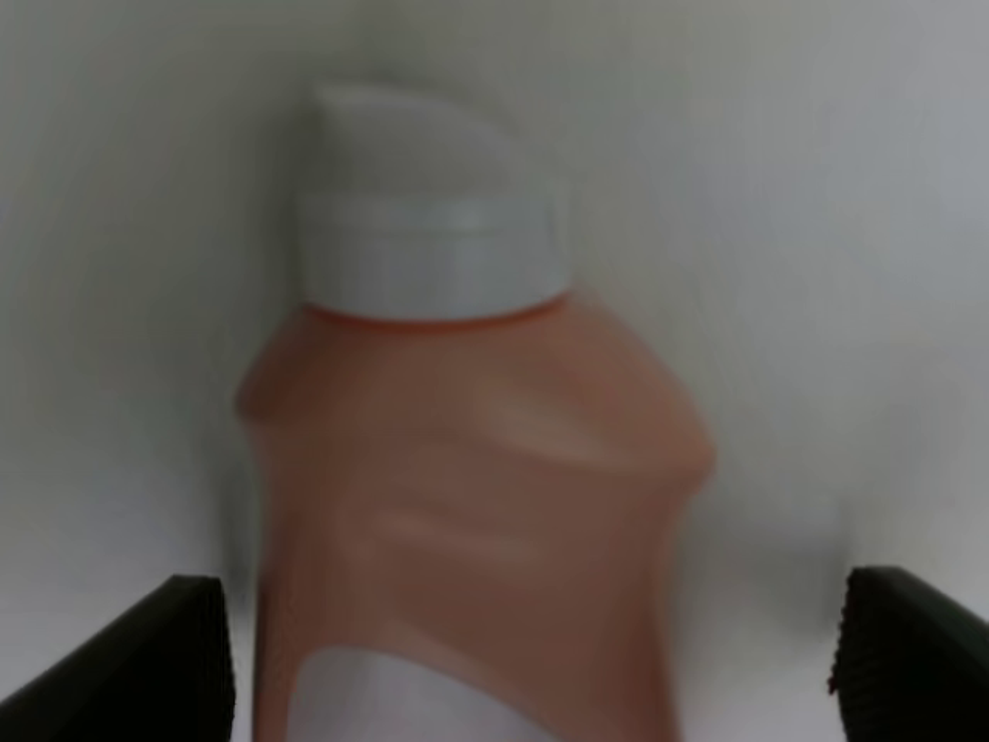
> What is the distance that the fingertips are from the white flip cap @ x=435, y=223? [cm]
Approximately 5.1 centimetres
